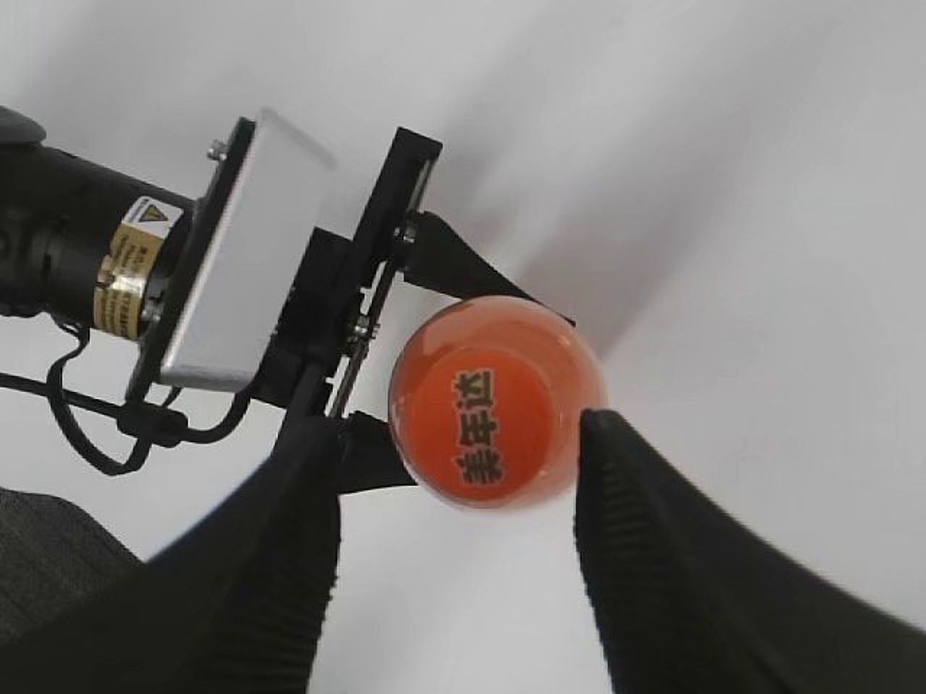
Question: If sunlight bounced off a mirror at the label located at (139, 237) and landed on the orange cap located at (497, 379), which way in the frame would the reflected light travel, left or right?
Answer: right

Question: Relative to the gripper in the camera image, which side does the label located at (139, 237) occupy, left or right?
Answer: left

Question: If the orange cap located at (497, 379) and the label located at (139, 237) were lined up directly in front of the lens without changing how far each is from it, which would stay fully visible, the orange cap located at (497, 379) or the label located at (139, 237)?
Answer: the orange cap

Question: In a depth map coloured red for near and blue for far, would the label located at (139, 237) be redder than the orange cap located at (497, 379)?
Answer: no

